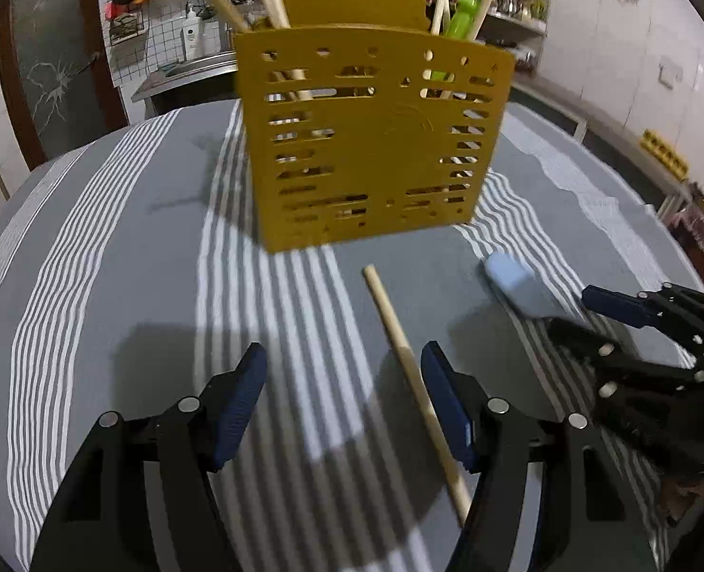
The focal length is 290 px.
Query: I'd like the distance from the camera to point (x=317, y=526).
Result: Somewhere near 90mm.
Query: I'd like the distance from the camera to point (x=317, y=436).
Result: Somewhere near 115mm.
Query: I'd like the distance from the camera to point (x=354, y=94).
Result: Somewhere near 116mm.
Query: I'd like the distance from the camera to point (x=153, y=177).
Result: Somewhere near 225mm.
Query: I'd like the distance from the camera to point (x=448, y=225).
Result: Somewhere near 200mm.
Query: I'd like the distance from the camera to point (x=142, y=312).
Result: Somewhere near 142mm.
